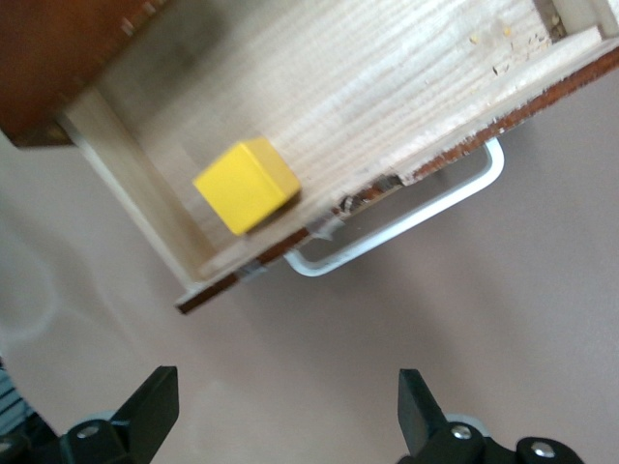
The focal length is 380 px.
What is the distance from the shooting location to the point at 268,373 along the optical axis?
50.4cm

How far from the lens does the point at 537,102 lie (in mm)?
192

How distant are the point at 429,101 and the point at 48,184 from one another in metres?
0.488

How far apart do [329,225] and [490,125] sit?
0.107 m

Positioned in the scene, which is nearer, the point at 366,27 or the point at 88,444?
the point at 88,444

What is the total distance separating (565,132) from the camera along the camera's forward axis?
35.1 cm

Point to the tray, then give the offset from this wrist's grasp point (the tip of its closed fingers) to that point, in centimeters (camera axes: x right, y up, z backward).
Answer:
[387, 87], offset (6.4, 16.8, -10.1)

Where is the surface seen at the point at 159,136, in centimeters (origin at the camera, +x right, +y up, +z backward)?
(-12.3, 8.0, -29.9)

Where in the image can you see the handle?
(407,223)

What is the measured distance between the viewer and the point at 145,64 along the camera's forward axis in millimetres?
277

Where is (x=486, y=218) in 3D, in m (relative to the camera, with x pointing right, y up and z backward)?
(0.180, 0.018, -0.388)

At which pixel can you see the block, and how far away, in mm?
(246, 184), 256 mm

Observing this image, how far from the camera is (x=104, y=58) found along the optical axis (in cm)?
20.8

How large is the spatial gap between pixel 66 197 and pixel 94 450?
0.489 metres

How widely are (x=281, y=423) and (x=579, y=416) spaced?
0.368m

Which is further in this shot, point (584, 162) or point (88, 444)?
point (584, 162)

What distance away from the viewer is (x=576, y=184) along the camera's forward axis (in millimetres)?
361

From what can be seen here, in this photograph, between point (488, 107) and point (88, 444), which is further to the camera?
point (488, 107)

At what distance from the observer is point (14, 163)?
0.492 m

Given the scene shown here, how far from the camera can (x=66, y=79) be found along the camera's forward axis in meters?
0.214
